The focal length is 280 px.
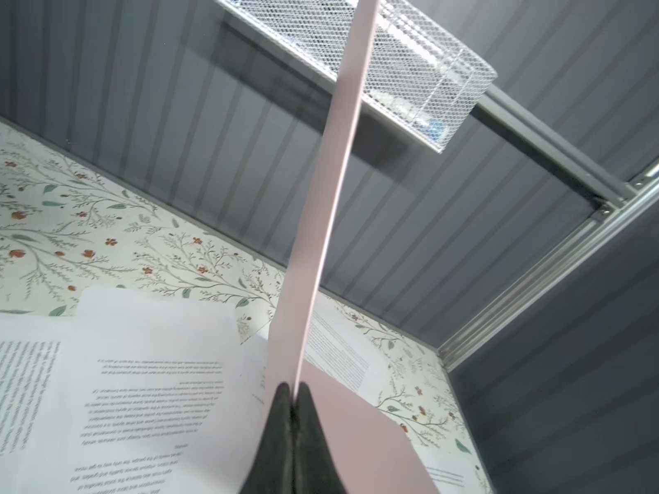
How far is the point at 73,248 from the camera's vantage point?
1.161 ft

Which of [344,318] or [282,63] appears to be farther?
[344,318]

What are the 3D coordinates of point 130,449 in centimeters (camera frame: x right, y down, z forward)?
(-19.3, 18.3, 24.9)

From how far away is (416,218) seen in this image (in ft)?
1.984

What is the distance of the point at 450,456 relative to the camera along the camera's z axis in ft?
1.629

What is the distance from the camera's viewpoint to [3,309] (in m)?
0.258

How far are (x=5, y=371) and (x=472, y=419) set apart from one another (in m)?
0.788

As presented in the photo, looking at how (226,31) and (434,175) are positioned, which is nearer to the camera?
(226,31)

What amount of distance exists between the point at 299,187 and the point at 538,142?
1.367 feet

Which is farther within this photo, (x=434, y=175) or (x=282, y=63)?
(x=434, y=175)

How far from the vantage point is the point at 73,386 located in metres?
0.253

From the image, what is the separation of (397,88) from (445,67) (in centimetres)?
6.2

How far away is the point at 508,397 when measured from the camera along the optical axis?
61.9 centimetres

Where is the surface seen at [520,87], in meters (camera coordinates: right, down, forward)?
(0.300, -0.240, 0.483)

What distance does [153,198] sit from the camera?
0.546 metres

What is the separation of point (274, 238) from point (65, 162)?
0.424 metres

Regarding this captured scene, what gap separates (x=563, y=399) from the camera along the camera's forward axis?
0.543 metres
